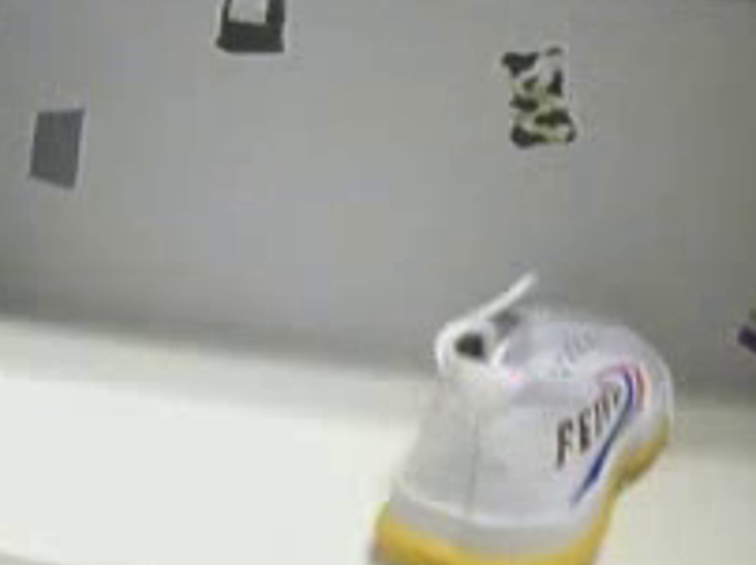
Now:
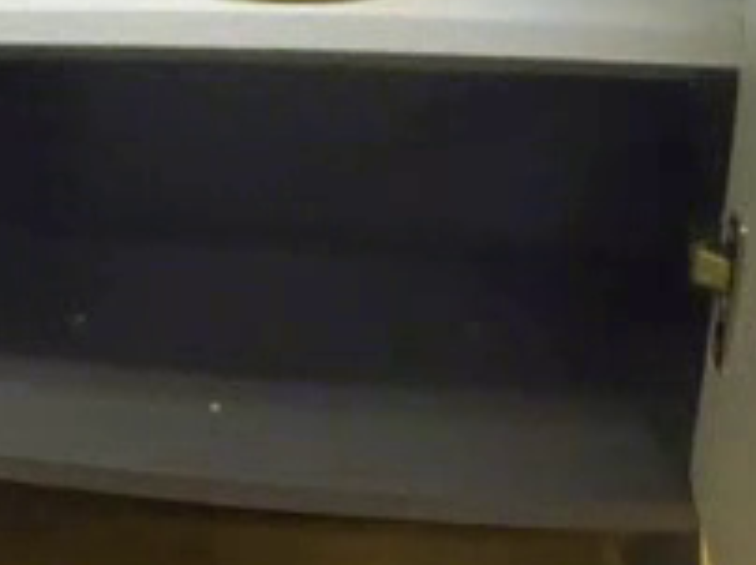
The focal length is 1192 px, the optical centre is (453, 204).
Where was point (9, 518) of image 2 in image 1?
out of view
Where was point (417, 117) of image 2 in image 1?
hidden
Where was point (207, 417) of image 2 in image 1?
out of view
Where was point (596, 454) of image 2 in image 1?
out of view
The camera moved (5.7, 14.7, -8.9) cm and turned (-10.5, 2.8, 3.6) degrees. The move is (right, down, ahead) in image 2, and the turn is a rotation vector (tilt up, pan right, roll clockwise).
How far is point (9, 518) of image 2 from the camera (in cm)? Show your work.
Same point in image 1: out of view, so can't triangulate
Estimated depth ≈ 61.0 cm
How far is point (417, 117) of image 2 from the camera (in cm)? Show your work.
Same point in image 1: hidden, so can't triangulate
Estimated depth ≈ 71.6 cm
